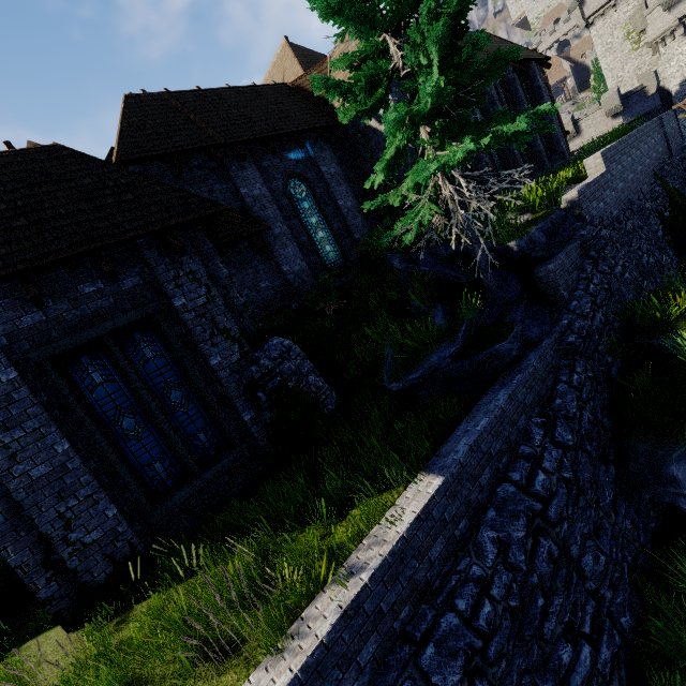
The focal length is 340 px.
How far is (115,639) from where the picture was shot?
532 centimetres

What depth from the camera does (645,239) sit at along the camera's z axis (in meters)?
11.9

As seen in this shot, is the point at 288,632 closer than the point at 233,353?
Yes

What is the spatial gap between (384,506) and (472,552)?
1.40 metres

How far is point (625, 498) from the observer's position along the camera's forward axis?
6945mm

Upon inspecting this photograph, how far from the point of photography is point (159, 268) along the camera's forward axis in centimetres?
736

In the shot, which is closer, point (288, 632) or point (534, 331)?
point (288, 632)

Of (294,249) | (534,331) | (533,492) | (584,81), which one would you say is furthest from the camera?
(584,81)

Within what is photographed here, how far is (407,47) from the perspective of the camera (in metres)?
6.34

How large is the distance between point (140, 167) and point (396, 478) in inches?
437

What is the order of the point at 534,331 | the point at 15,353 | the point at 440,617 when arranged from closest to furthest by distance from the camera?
the point at 440,617 → the point at 15,353 → the point at 534,331

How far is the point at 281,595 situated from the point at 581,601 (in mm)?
4730

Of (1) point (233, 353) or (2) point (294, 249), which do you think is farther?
(2) point (294, 249)

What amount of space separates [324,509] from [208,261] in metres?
6.07

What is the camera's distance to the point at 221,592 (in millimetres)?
4898

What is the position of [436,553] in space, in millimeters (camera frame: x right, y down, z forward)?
(1338, 3006, 4895)

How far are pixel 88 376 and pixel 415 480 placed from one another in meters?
6.43

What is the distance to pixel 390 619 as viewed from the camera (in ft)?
14.2

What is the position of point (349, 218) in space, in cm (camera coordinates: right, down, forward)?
(29, -528, 1451)

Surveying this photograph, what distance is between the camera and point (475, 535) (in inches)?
208

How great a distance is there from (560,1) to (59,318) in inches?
4715

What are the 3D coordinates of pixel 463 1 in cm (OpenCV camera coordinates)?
(207, -586, 589)

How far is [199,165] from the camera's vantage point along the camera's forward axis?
11406 millimetres
